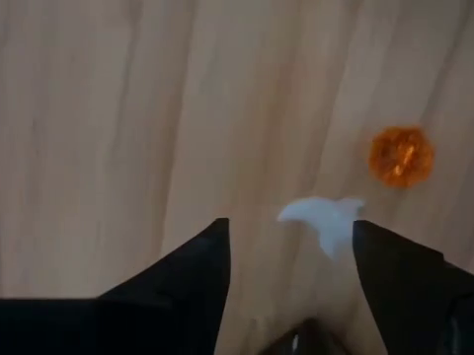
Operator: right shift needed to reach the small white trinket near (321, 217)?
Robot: yes
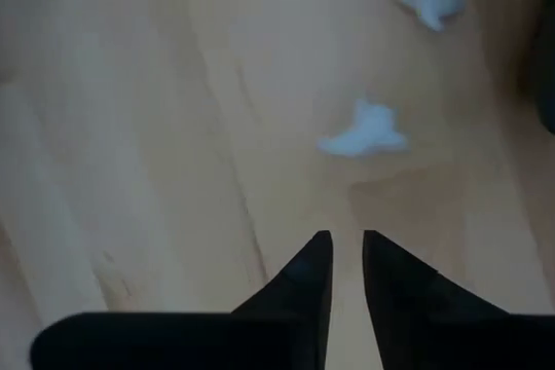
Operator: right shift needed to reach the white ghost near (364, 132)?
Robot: yes
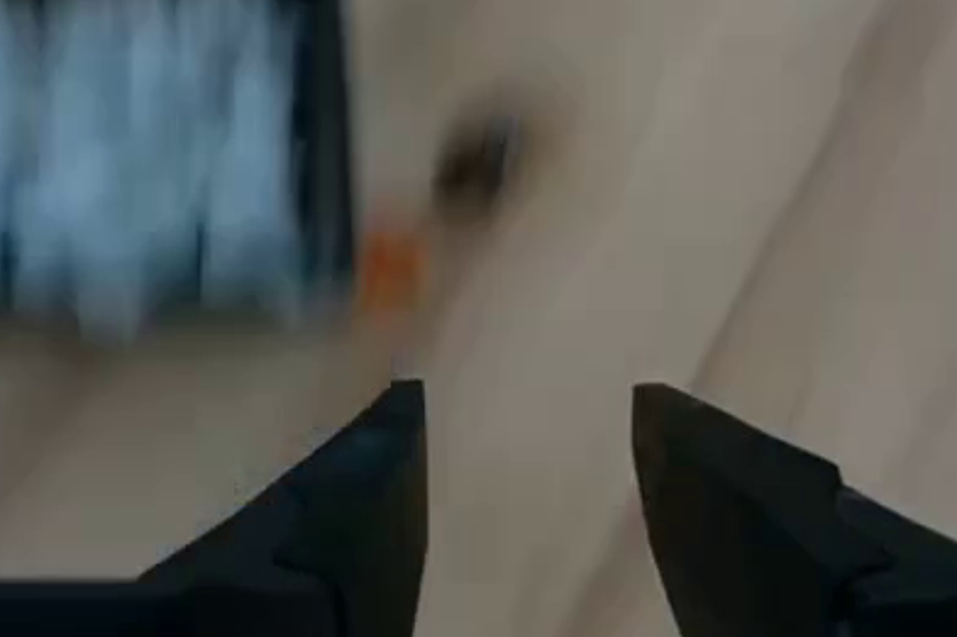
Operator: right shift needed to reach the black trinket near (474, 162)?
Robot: no
